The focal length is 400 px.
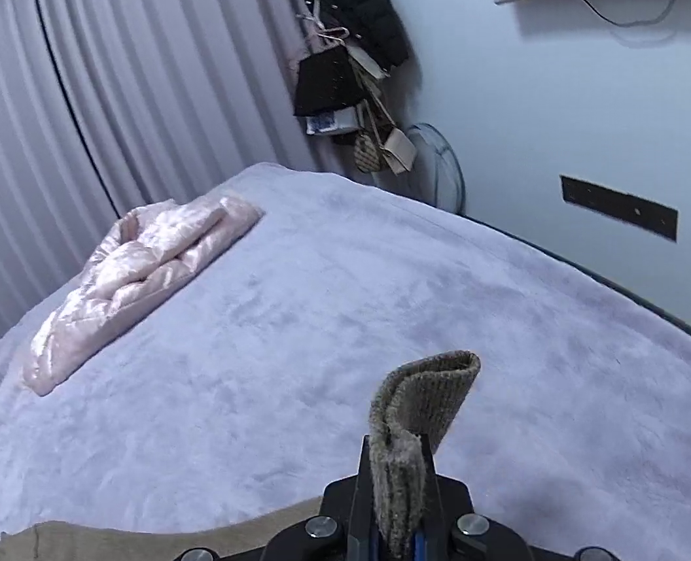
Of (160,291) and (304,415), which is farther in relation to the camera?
(160,291)

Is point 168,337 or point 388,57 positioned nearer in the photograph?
point 168,337

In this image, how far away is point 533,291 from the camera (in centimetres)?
31.2

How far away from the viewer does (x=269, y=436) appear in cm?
27.7

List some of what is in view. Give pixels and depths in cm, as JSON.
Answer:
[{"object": "lavender bed cover", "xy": [533, 325], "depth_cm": 28.2}]

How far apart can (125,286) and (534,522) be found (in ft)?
2.240

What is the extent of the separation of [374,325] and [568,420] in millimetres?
182

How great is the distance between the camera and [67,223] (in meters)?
1.493

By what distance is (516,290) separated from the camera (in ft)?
1.049

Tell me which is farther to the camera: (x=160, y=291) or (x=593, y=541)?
(x=160, y=291)

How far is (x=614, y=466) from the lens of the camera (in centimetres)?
16.6

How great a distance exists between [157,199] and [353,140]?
2.980 ft

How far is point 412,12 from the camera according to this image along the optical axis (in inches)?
52.98

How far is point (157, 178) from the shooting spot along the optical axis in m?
1.595

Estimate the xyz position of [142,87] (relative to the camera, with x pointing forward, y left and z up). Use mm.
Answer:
(1424, 880, 853)

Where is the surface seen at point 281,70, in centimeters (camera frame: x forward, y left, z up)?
(165.7, 31.2, 97.5)

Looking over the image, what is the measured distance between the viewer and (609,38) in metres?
0.681

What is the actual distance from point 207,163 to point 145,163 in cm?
28.3
